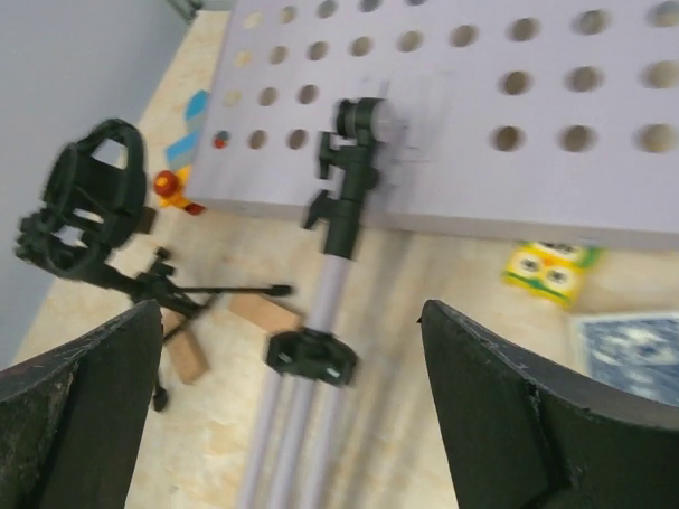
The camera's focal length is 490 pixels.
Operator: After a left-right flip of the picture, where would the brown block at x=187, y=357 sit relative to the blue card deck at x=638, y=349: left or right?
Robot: right
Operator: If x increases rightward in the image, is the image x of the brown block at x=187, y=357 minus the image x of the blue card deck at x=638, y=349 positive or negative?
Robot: negative
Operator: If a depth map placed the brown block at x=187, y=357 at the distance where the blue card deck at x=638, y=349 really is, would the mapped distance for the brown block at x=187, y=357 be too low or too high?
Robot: too low
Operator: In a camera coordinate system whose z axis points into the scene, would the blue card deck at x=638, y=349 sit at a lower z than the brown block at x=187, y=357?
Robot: yes
